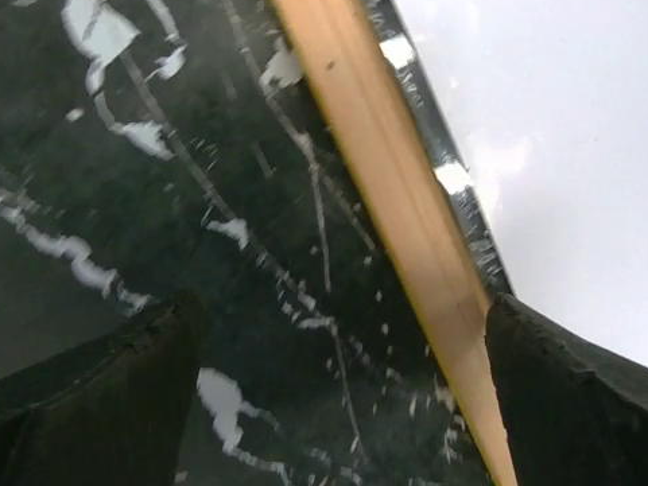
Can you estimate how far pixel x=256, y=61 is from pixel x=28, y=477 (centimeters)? 11.2 centimetres.
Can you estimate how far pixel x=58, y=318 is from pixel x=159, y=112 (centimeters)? 6.5 centimetres.
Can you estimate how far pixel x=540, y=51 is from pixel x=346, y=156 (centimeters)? 6.0 centimetres.
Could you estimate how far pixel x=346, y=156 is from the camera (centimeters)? 15.7 centimetres.
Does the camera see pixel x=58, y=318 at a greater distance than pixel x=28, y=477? Yes.
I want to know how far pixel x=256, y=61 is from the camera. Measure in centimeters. 15.4 centimetres.
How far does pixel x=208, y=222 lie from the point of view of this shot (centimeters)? 16.3 centimetres.
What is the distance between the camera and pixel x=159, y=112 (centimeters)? 15.5 centimetres.
